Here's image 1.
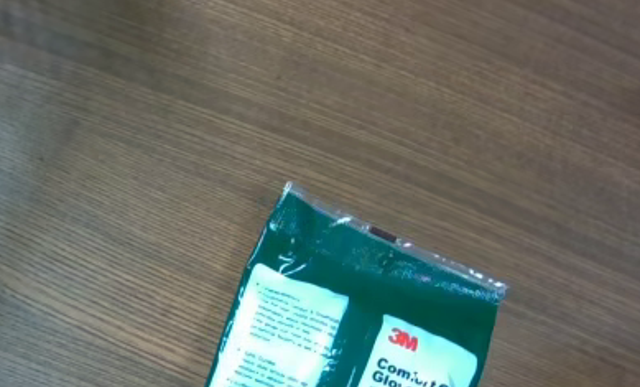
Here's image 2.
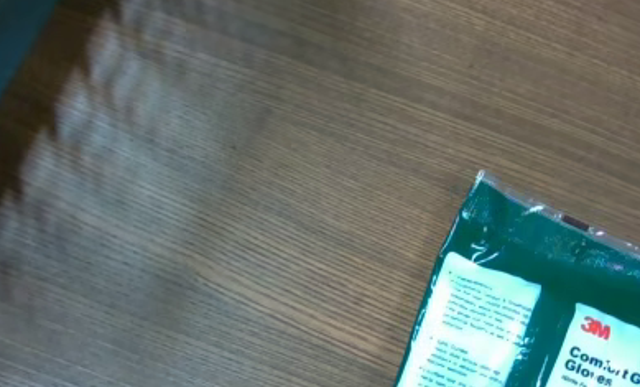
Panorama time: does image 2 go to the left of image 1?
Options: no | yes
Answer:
yes
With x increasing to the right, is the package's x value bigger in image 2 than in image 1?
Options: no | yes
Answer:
yes
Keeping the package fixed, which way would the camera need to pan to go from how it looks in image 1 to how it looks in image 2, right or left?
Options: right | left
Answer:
left
